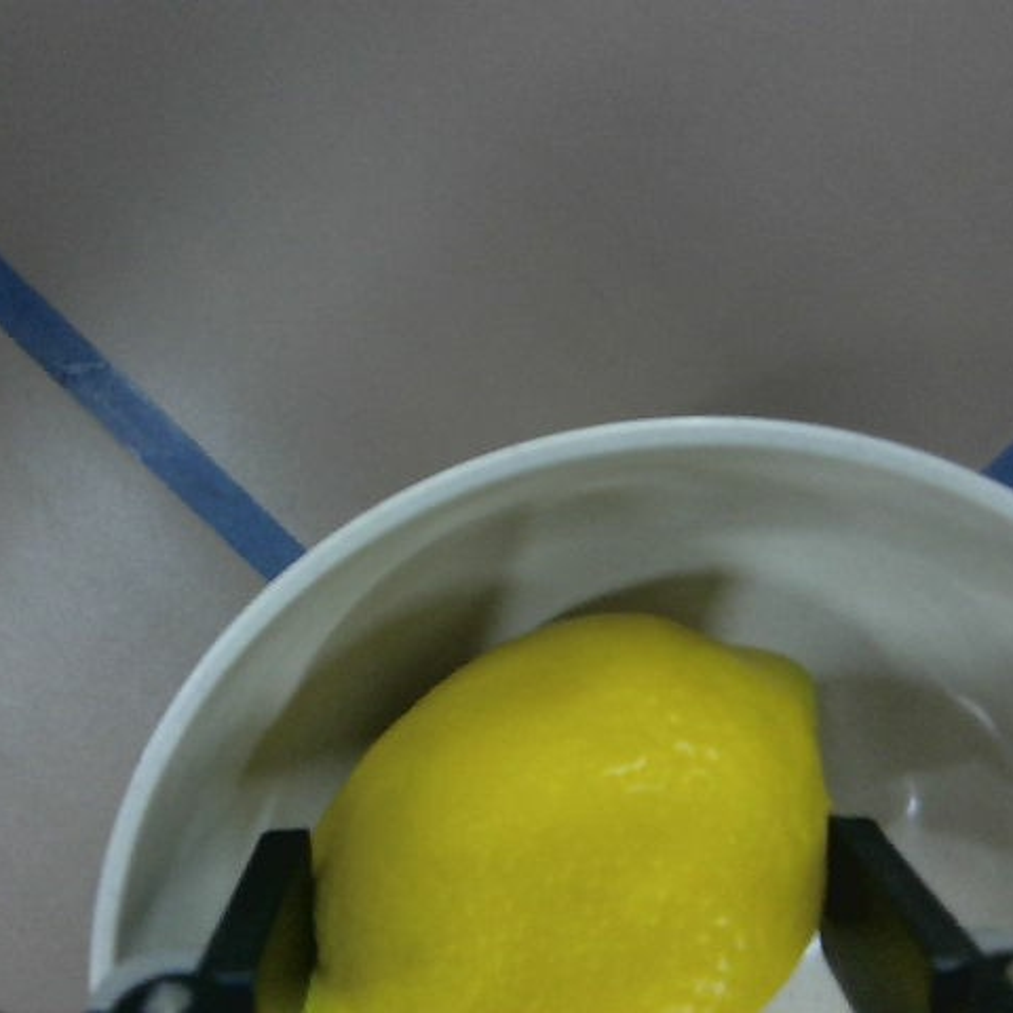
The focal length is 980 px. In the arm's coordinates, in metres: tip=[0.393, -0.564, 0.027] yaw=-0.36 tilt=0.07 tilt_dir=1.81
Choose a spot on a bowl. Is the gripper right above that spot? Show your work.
Bowl: pixel (980, 644)
Spot straight below the gripper: (561, 859)
Offset right in the picture: about 0.079 m
Offset up in the picture: about 0.029 m
Picture right, in the arm's axes = (cos(yaw), sin(yaw)) = (cos(-0.36), sin(-0.36)) = (0.936, -0.352)
Picture up, in the arm's axes = (-sin(yaw), cos(yaw)) = (0.352, 0.936)
Move = offset right * picture right + offset up * picture up = 0.079 * (0.936, -0.352) + 0.029 * (0.352, 0.936) = (0.084, -0.001) m
Goal = tip + move = (0.393, -0.564) + (0.084, -0.001) = (0.477, -0.565) m
Distance to move = sqrt(0.084^2 + (-0.001)^2) = 0.084 m
Lined up (within 0.02 m)? 0.084 >= 0.02, so no
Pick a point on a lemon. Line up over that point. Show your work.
Lemon: pixel (585, 832)
Spot straight below the gripper: (561, 859)
Offset right in the picture: about 0.003 m
Offset up in the picture: about 0.015 m
Picture right, in the arm's axes = (cos(yaw), sin(yaw)) = (cos(-0.36), sin(-0.36)) = (0.936, -0.352)
Picture up, in the arm's axes = (-sin(yaw), cos(yaw)) = (0.352, 0.936)
Move = offset right * picture right + offset up * picture up = 0.003 * (0.936, -0.352) + 0.015 * (0.352, 0.936) = (0.008, 0.013) m
Goal = tip + move = (0.393, -0.564) + (0.008, 0.013) = (0.401, -0.551) m
Distance to move = sqrt(0.008^2 + 0.013^2) = 0.015 m
Lined up to begin with (within 0.02 m)? 0.015 < 0.02, so yes
